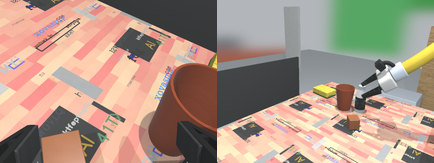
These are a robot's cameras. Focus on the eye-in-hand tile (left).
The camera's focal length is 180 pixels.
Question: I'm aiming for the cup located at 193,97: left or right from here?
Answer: right

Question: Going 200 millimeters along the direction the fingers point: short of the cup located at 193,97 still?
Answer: no

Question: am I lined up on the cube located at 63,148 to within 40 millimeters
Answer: no

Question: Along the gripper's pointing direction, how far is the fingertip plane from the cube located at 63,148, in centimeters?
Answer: around 7.9 centimeters

